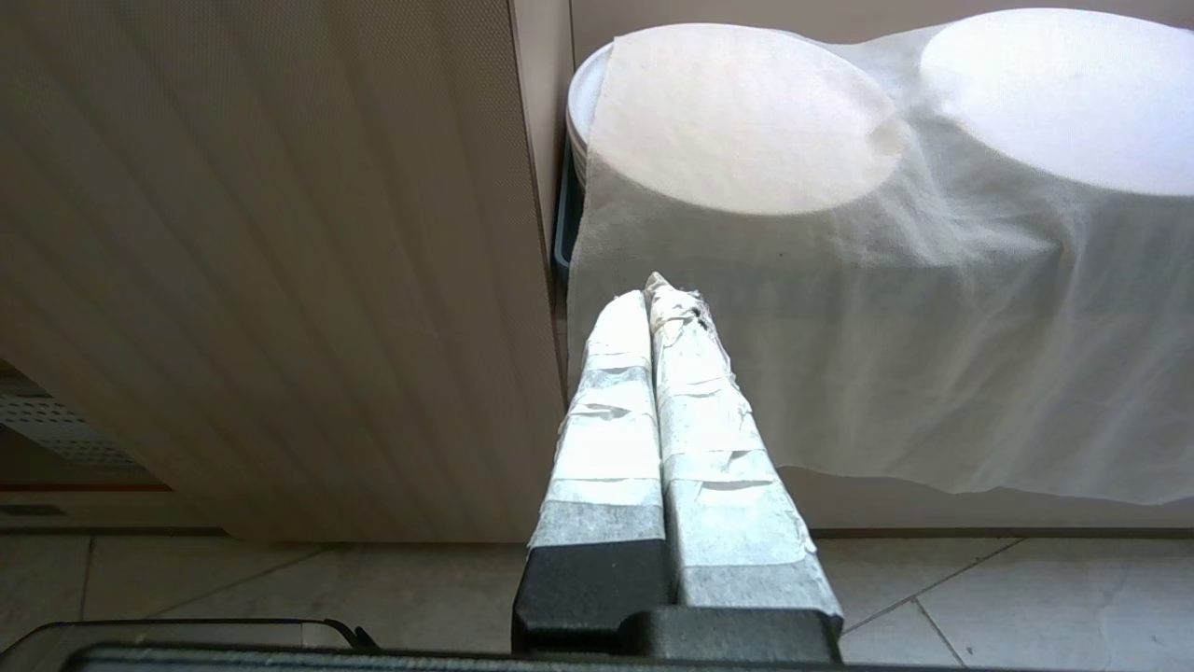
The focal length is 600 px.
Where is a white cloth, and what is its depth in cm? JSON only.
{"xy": [943, 283], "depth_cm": 37.3}
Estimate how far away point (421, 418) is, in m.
0.483
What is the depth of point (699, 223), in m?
0.358
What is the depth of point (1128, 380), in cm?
43.8
